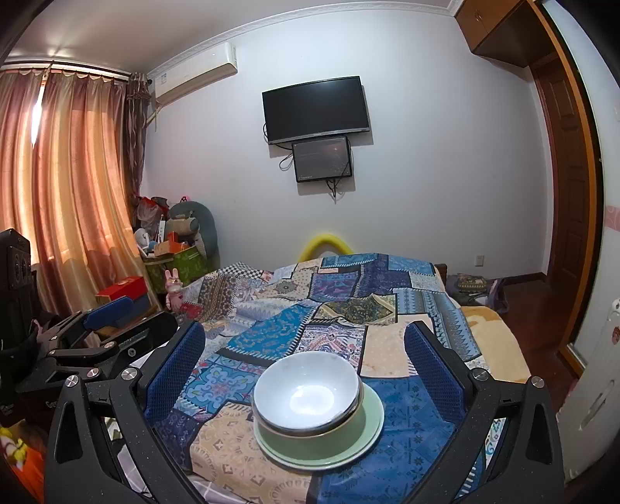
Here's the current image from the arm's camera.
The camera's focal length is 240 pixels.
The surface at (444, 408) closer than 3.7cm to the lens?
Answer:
no
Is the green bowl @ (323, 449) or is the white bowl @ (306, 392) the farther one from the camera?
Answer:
Farther: the white bowl
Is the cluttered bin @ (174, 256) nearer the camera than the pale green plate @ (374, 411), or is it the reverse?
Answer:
The pale green plate.
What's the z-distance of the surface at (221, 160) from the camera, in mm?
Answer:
Roughly 1769mm from the viewpoint.
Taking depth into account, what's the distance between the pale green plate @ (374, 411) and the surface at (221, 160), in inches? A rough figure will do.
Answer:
About 77in.
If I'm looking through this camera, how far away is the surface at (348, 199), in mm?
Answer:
The depth is 1674mm.
